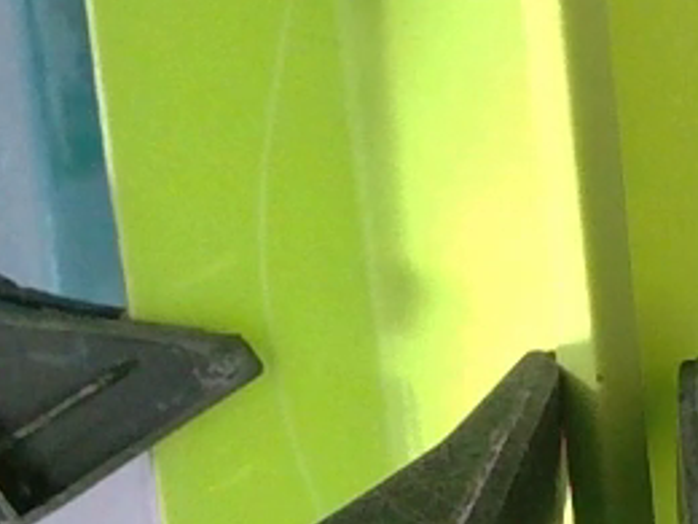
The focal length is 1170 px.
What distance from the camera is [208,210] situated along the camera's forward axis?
392mm

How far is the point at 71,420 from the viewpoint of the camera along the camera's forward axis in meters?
0.365

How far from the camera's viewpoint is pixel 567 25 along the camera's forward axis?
12.9 centimetres

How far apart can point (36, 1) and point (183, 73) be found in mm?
132

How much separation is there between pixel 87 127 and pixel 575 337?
0.383 metres

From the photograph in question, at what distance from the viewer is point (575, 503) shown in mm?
103

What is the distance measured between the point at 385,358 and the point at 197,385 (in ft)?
0.214

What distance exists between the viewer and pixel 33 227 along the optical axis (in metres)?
0.529

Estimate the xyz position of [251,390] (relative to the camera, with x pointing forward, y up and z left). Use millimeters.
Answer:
(395, -41, 29)

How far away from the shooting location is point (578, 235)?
132 millimetres

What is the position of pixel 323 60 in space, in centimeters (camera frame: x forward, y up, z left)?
(38.8, 6.5, 0.7)

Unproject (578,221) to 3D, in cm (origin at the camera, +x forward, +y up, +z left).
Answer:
(13.2, 0.5, -2.6)

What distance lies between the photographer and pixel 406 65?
1.196 ft

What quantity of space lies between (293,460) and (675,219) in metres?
0.267

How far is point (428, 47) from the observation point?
0.350m

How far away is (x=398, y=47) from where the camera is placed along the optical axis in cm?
36.8

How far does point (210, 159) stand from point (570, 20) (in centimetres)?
26.7
